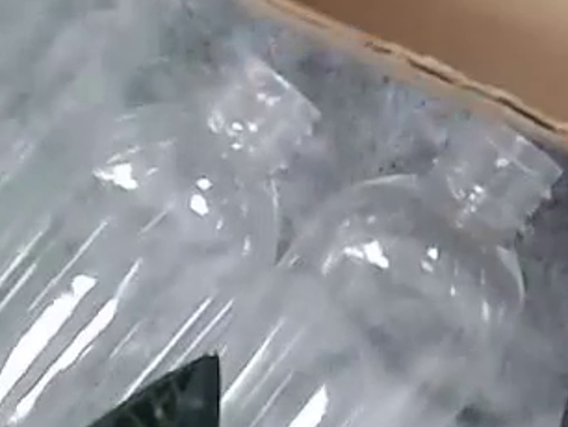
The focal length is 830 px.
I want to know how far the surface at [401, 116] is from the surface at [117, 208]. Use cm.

That's roughly 6.4 centimeters.

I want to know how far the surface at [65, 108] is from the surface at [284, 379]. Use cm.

That's roughly 7.5 centimeters.

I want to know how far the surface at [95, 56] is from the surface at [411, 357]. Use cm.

That's roughly 9.3 centimeters.

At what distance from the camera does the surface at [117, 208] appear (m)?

0.183 meters.

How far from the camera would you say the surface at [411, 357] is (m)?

Roughly 0.178 meters from the viewpoint.

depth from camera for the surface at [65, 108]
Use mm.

About 182 millimeters from the camera.

